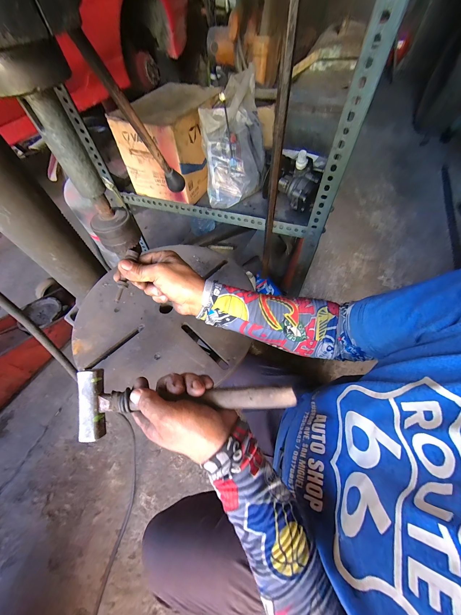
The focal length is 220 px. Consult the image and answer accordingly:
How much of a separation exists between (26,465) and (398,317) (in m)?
1.13

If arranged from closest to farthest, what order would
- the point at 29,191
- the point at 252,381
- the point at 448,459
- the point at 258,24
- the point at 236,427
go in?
the point at 448,459, the point at 236,427, the point at 29,191, the point at 252,381, the point at 258,24

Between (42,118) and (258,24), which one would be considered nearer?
(42,118)

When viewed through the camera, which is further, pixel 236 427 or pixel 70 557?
pixel 70 557

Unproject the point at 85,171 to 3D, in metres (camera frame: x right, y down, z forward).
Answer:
(-0.152, -0.142, 0.230)

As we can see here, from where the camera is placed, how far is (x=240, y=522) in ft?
0.68

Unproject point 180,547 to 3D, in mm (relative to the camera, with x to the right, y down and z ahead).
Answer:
(-87, 415, 379)

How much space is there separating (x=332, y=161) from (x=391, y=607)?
0.54m

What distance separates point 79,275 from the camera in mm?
498

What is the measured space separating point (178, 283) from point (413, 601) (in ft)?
1.02

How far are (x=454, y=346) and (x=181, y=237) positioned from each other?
1440 millimetres

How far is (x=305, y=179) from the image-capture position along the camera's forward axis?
1.727 feet

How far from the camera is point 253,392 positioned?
0.798 ft

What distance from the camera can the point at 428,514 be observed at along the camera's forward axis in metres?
0.14

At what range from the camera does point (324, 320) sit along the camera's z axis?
0.31m

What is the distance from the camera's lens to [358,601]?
0.16m

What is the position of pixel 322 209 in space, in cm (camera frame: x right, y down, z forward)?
(20.4, -21.6, 48.3)

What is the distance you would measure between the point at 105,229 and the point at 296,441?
1.297ft

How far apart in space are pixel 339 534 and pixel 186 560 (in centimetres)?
31.6

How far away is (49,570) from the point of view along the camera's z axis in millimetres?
611

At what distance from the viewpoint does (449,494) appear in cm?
14.1

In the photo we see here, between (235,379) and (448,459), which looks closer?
(448,459)

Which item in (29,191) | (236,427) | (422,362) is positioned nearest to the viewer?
(422,362)
